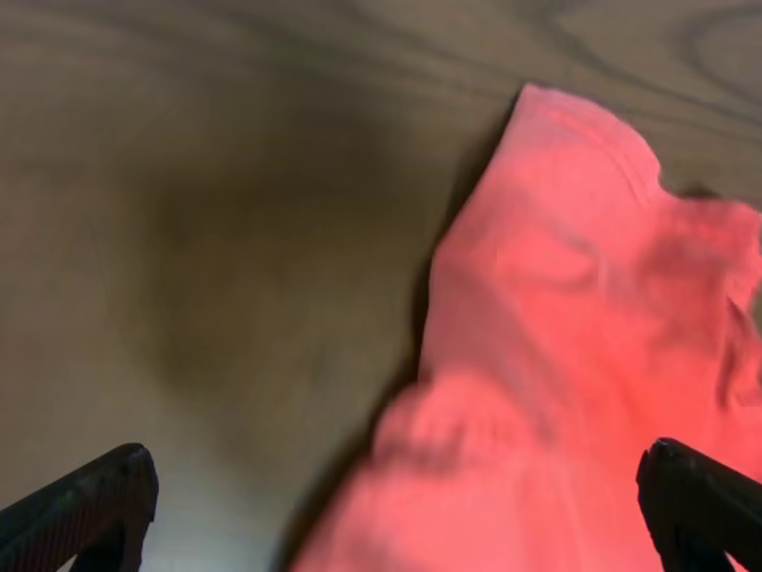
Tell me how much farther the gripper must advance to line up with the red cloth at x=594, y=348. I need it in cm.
13.1

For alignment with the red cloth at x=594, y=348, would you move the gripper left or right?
right

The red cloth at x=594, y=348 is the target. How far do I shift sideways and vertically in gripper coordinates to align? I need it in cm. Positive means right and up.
(9.1, -5.8)

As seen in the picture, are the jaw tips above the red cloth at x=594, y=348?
no

